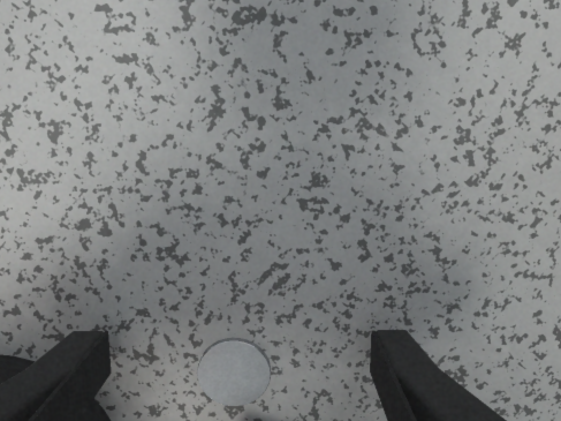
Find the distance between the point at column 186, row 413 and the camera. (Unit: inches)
It's about 4.8 inches away.
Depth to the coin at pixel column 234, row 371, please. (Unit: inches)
It's 4.6 inches away.
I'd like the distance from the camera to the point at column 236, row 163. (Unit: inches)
4.1 inches.
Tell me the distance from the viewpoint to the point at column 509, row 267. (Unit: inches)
About 4.4 inches from the camera.
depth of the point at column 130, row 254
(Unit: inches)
Maybe 4.3 inches.
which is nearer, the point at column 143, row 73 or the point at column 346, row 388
The point at column 143, row 73, I think.
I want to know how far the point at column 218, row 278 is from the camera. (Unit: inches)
I'd say 4.4 inches.
